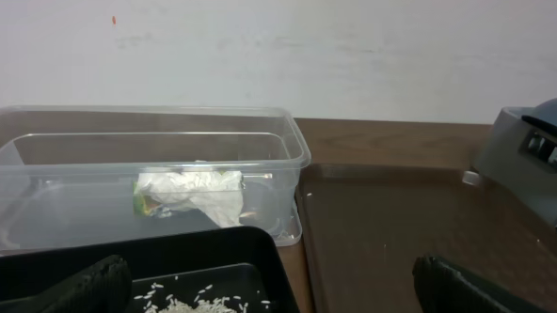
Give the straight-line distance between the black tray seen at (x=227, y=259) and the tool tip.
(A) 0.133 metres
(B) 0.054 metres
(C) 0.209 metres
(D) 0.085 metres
C
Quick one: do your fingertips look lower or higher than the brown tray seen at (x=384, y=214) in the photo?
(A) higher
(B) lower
B
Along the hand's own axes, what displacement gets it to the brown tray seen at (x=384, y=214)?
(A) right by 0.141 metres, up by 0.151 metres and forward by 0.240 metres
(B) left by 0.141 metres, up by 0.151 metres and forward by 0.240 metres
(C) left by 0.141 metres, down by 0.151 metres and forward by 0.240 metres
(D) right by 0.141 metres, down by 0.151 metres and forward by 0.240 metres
D
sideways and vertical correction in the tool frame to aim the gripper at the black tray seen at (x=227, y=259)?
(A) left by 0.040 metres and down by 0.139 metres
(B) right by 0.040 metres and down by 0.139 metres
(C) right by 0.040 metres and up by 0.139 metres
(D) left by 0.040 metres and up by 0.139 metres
A
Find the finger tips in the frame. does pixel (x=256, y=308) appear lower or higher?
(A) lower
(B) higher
A
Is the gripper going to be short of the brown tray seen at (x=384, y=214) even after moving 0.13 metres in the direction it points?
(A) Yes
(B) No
A
